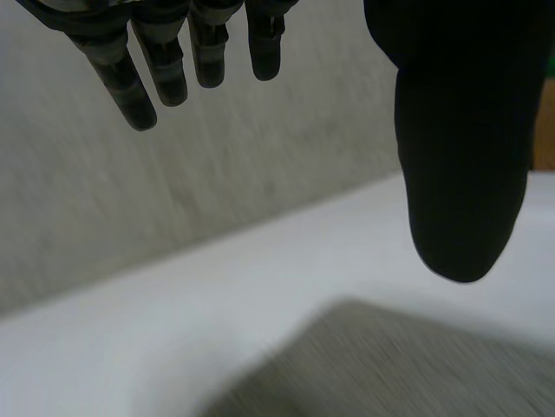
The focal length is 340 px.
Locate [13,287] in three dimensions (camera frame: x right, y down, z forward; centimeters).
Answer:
(-43.6, 12.5, 55.5)

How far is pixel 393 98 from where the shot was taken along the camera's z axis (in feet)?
2.737

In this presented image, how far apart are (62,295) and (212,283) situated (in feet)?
0.907

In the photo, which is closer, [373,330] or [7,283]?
[373,330]

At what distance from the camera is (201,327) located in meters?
0.424

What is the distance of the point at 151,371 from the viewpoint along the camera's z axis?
1.203 feet

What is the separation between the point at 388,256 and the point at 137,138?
467 millimetres

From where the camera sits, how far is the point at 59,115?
55.2cm

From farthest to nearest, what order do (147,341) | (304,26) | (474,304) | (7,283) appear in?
(304,26) > (7,283) > (147,341) > (474,304)

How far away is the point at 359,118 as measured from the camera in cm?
80.1

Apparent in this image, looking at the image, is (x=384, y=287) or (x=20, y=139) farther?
(x=20, y=139)

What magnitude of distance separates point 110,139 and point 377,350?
536 mm

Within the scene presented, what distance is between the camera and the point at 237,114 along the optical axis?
67.6cm

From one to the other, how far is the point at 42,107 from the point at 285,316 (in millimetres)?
504

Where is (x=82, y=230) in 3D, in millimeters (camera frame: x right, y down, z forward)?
(-340, 33, 587)

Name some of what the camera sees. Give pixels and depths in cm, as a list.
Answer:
- wall (174,192): 64.5 cm
- table (131,340): 44.2 cm
- towel (390,366): 28.2 cm

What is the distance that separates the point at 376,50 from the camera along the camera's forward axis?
2.613 ft

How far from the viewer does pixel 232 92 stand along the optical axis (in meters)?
0.667
